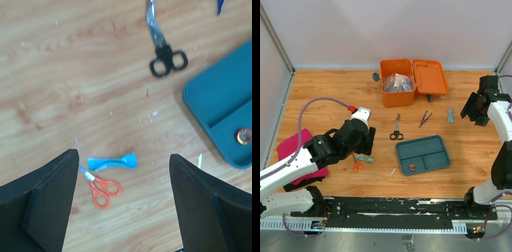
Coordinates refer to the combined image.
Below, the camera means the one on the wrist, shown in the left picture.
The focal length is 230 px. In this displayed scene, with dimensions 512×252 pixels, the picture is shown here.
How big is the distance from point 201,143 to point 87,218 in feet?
0.70

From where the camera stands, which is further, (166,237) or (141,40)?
(141,40)

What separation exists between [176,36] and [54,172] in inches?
13.40

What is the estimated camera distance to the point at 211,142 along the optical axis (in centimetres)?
35.8

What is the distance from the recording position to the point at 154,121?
36.3 centimetres

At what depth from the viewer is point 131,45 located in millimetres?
371

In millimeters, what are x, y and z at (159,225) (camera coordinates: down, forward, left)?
(155, 350, -52)

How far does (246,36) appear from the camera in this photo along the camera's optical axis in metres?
0.38

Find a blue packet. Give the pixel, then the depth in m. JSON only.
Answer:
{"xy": [111, 162], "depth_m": 0.348}

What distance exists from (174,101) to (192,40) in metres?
0.11

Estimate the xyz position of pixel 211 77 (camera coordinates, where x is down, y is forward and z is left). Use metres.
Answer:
(-0.079, 0.371, -0.140)

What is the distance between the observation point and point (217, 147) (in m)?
0.34

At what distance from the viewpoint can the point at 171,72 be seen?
1.212ft

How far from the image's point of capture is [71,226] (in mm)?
346

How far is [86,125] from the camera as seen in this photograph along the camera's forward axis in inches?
14.13

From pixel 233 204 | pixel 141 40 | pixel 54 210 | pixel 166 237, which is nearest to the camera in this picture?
pixel 233 204

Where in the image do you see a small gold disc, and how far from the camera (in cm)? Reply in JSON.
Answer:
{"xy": [243, 135], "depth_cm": 35.9}

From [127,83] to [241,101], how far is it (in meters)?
0.19

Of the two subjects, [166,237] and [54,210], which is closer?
[54,210]
